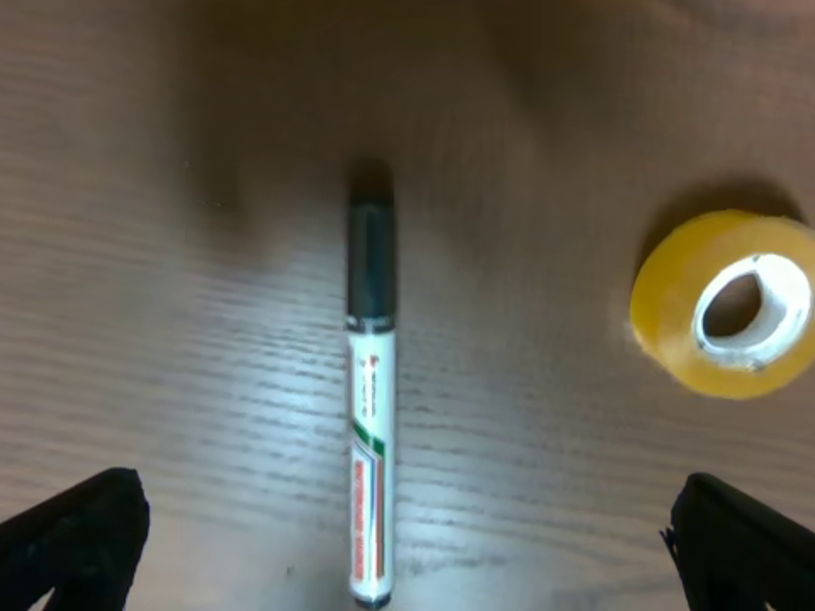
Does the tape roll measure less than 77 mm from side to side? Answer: Yes.
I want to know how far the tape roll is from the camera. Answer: 155 mm.
